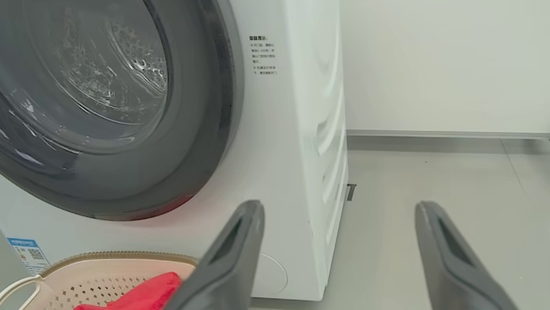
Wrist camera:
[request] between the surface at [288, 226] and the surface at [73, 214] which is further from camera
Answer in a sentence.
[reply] Of the surface at [288, 226] and the surface at [73, 214], the camera is farther from the surface at [73, 214].
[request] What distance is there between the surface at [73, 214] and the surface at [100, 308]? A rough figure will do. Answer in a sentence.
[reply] A string stretched from the surface at [73, 214] to the surface at [100, 308] would measure 7 inches.
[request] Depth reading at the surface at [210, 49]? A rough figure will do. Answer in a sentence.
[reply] The surface at [210, 49] has a depth from the camera of 17 inches.
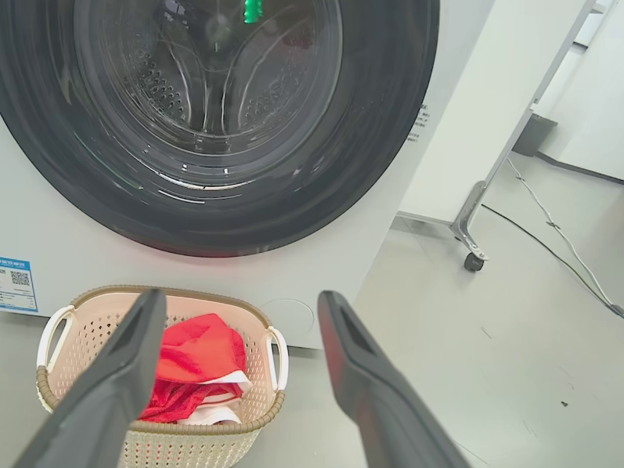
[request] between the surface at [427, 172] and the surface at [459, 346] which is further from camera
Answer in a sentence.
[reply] Of the surface at [427, 172] and the surface at [459, 346], the camera is farther from the surface at [427, 172].
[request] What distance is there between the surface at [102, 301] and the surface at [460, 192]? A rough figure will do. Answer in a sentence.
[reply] A string stretched from the surface at [102, 301] to the surface at [460, 192] would measure 44 inches.
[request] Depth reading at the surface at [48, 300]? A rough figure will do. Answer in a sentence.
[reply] The surface at [48, 300] has a depth from the camera of 21 inches.
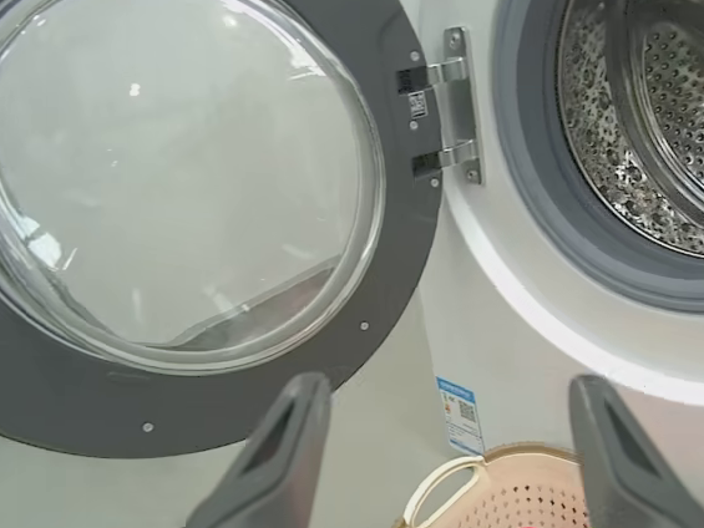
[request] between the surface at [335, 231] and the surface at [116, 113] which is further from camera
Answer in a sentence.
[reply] Of the surface at [335, 231] and the surface at [116, 113], the camera is farther from the surface at [335, 231].
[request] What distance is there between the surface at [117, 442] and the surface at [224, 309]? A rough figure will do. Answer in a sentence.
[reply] A string stretched from the surface at [117, 442] to the surface at [224, 309] would measure 5 inches.
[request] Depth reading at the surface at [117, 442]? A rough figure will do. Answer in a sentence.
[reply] The surface at [117, 442] has a depth from the camera of 19 inches.
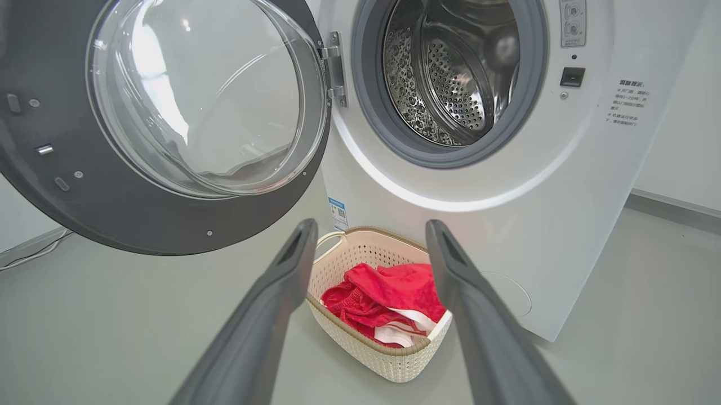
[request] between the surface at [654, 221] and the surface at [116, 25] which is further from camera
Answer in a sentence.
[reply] Of the surface at [654, 221] and the surface at [116, 25], the camera is farther from the surface at [654, 221].
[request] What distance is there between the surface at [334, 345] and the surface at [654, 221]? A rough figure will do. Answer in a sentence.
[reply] A string stretched from the surface at [334, 345] to the surface at [654, 221] would measure 37 inches.
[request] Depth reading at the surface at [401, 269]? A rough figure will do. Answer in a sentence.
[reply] The surface at [401, 269] has a depth from the camera of 21 inches.
